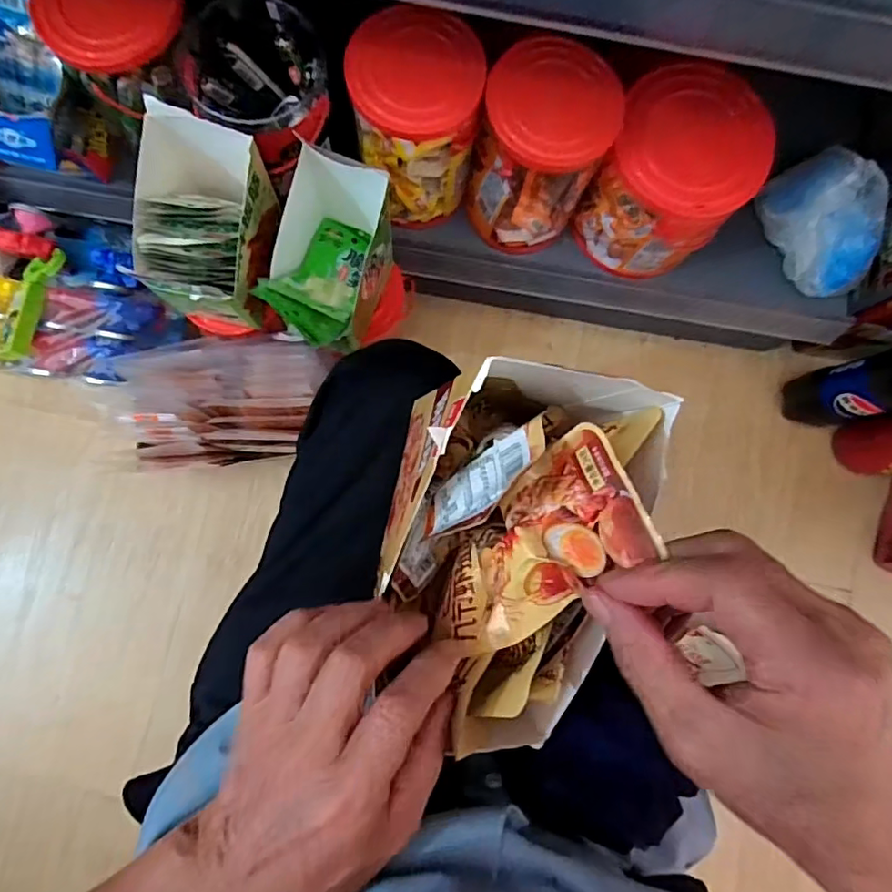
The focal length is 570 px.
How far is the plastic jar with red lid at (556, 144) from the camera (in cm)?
62.4
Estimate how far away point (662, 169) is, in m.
0.563
